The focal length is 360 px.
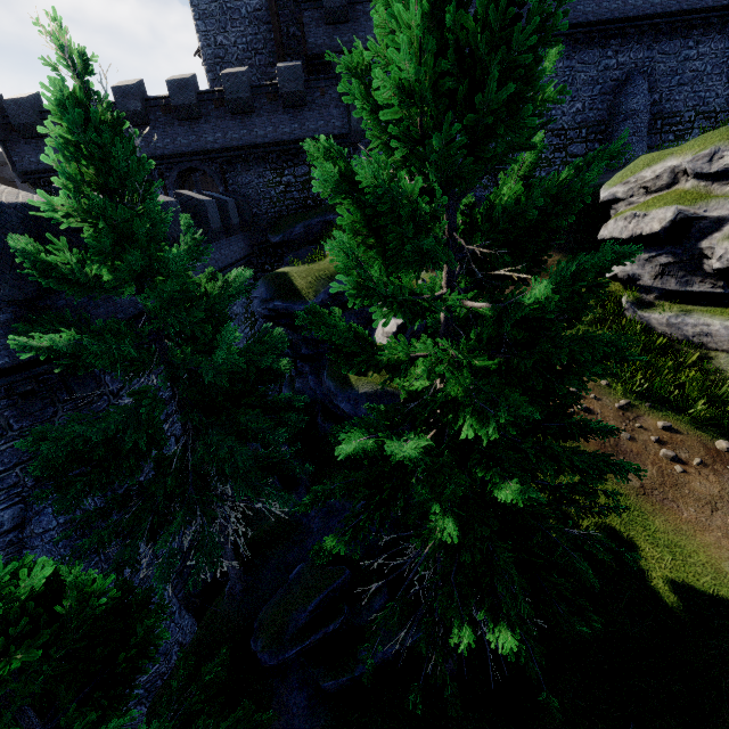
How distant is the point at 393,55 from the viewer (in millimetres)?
2996

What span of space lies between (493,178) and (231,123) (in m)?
17.3

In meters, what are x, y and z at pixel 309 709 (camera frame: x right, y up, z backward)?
(-1.23, -7.69, -8.13)

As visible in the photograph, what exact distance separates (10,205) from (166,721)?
975cm

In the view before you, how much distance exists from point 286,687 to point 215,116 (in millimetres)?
25789

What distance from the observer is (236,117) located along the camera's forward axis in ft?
68.4

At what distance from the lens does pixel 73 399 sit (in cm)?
923

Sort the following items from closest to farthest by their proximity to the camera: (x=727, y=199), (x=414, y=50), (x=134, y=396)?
(x=414, y=50) → (x=134, y=396) → (x=727, y=199)

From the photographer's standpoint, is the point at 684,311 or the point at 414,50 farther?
the point at 684,311

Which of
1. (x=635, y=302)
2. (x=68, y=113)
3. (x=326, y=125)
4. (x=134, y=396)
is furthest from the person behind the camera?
(x=326, y=125)

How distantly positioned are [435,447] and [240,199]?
21.4m

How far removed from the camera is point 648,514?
8.11m

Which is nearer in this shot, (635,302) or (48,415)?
(48,415)

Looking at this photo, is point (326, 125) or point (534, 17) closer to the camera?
point (534, 17)

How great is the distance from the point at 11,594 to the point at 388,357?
495 centimetres

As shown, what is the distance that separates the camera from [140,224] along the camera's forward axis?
6039mm

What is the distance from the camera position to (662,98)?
23.8m

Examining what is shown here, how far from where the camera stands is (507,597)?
394cm

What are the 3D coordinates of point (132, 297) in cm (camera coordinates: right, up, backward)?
(-701, 202, -1102)

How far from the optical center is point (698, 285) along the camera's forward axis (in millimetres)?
11258

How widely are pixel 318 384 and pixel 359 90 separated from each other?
41.9ft

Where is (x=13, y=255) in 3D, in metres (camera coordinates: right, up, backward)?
(-6.90, 2.14, -7.16)

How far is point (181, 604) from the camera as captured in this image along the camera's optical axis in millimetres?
12859
